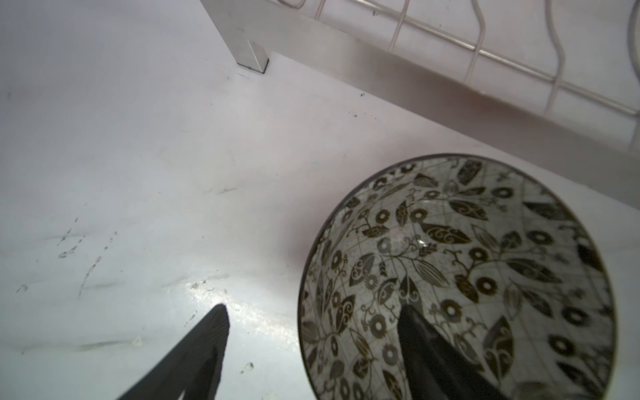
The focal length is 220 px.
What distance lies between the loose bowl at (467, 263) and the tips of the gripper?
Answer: About 9.1 centimetres straight-line.
